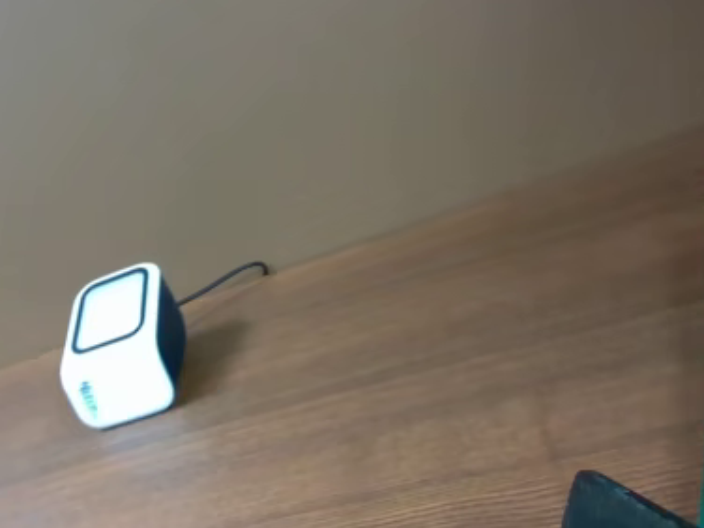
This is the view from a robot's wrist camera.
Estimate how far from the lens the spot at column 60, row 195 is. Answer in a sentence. In camera coordinates, the spot at column 60, row 195 has a depth of 0.587 meters.
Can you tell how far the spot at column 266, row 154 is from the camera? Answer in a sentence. Measured from the camera, the spot at column 266, row 154 is 0.585 meters away.
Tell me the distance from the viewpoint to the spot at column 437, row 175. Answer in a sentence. Relative to the camera, the spot at column 437, row 175 sits at a depth of 0.607 meters.
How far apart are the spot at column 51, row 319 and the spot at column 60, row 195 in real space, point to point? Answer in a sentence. Taking depth into account, the spot at column 51, row 319 and the spot at column 60, row 195 are 0.153 meters apart.
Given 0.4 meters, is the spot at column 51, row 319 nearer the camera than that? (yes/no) no
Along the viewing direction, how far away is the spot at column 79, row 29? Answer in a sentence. Measured from the camera, the spot at column 79, row 29 is 0.520 meters away.
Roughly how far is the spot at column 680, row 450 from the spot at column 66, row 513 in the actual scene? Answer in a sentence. The vector from the spot at column 680, row 450 to the spot at column 66, row 513 has a length of 0.380 meters.
